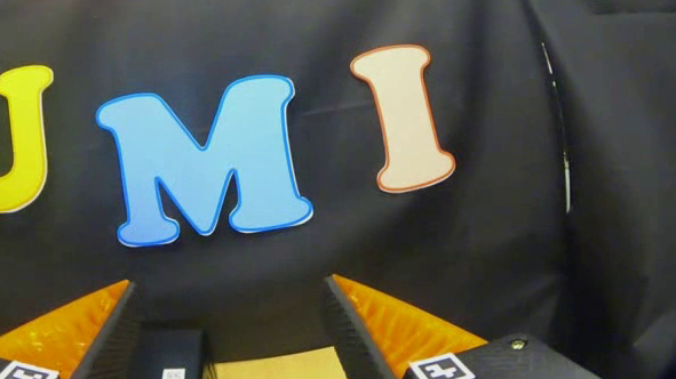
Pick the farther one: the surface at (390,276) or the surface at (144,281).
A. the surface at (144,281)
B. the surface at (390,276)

B

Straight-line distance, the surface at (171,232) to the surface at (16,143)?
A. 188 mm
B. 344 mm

B

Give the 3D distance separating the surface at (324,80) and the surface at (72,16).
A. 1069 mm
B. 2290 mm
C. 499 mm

C

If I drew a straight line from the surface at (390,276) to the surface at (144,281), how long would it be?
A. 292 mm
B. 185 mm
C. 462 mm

C

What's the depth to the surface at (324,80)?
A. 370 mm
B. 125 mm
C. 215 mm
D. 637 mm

D

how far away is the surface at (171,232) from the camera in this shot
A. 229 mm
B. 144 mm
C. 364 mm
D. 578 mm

D

